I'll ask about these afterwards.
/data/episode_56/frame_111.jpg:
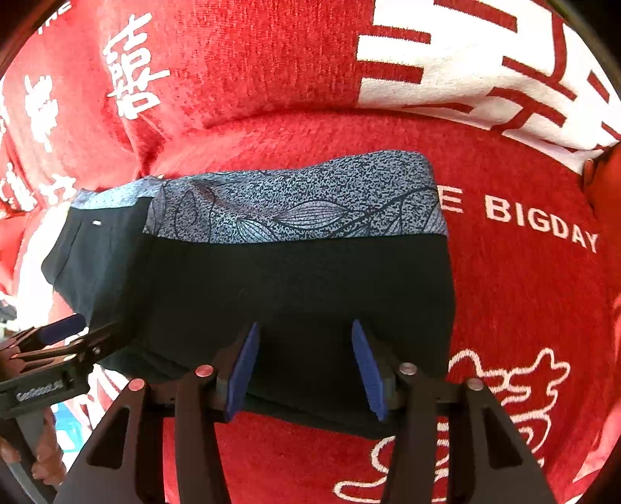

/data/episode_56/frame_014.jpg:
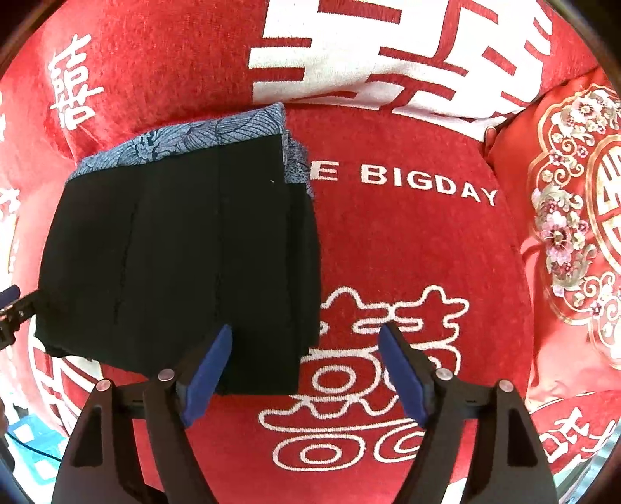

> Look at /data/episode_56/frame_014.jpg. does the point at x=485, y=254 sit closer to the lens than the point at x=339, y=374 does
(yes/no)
No.
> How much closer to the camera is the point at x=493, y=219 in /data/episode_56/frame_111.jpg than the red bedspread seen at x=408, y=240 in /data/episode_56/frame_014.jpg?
5.7 cm.
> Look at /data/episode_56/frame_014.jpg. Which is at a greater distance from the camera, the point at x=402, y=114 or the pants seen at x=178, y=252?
The point at x=402, y=114.
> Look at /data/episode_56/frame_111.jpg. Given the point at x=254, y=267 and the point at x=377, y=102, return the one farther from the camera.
The point at x=377, y=102.
